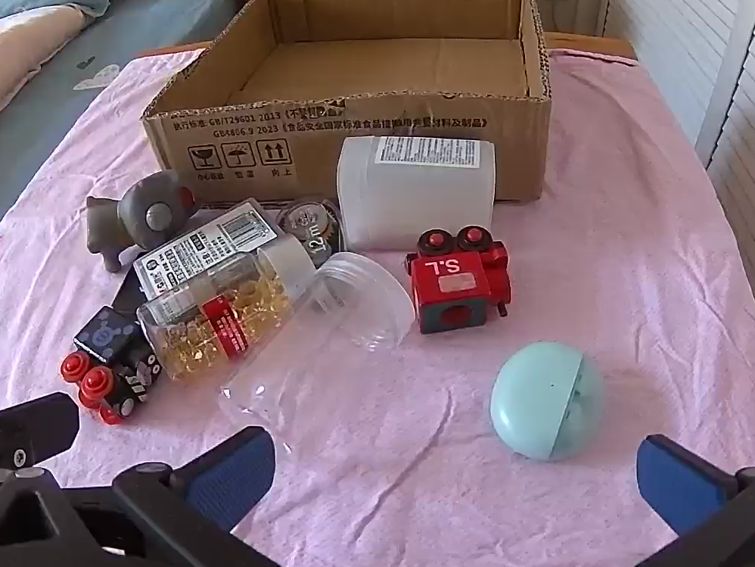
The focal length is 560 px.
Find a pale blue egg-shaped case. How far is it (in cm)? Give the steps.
Pixel: (547, 411)
Opposite edges: (493, 385), (600, 417)
Size in pixels = sqrt((600 - 493)^2 + (417 - 385)^2) = 112 px
Actual size: about 5.1 cm
Depth = focal length * actual size / size in pixels = 560 * 5.1 / 112 = 25.5 cm
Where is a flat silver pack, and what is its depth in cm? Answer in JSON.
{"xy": [205, 244], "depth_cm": 30.9}
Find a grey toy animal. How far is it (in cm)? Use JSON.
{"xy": [137, 218], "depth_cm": 30.0}
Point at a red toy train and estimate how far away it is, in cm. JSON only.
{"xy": [462, 278], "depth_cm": 28.3}
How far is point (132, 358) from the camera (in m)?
0.255
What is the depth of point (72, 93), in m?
0.662
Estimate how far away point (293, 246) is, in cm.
27.9
